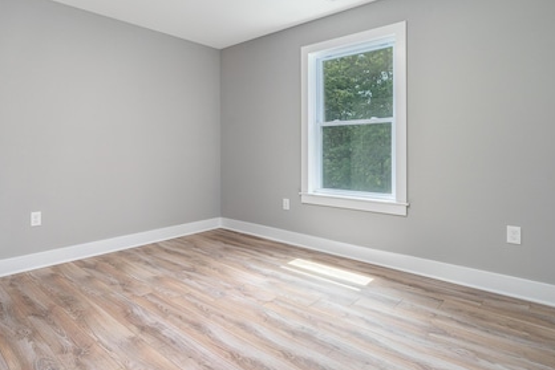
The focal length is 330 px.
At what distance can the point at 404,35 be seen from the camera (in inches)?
113

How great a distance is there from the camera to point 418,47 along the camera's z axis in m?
2.83

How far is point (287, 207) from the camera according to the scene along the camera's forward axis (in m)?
3.82

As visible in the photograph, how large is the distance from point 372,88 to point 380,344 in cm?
222

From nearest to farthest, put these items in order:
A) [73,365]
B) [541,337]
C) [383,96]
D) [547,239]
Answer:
[73,365], [541,337], [547,239], [383,96]

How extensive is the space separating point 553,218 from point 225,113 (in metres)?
3.36

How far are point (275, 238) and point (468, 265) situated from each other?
1.89 metres

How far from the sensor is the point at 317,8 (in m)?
3.13

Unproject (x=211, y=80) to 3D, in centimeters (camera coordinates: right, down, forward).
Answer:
(-89, -139, 424)

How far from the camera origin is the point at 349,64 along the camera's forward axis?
3.37 metres

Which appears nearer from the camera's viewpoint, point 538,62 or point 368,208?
point 538,62

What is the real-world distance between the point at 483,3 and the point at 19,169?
3.91 metres

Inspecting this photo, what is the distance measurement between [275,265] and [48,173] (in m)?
2.22

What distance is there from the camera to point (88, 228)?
314cm

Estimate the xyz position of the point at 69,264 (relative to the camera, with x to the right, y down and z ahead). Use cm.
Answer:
(-191, 72, 291)

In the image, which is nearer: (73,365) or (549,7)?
(73,365)

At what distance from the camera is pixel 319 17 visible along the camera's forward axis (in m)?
3.36

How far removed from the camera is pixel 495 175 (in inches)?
102

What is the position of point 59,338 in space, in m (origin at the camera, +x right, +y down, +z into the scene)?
(-1.22, 0.85, 1.79)

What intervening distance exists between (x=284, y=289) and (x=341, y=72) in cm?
221

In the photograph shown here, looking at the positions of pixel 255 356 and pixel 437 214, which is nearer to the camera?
pixel 255 356

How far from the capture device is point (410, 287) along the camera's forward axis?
2.71 metres

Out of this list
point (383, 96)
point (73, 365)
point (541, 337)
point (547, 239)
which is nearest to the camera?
point (73, 365)
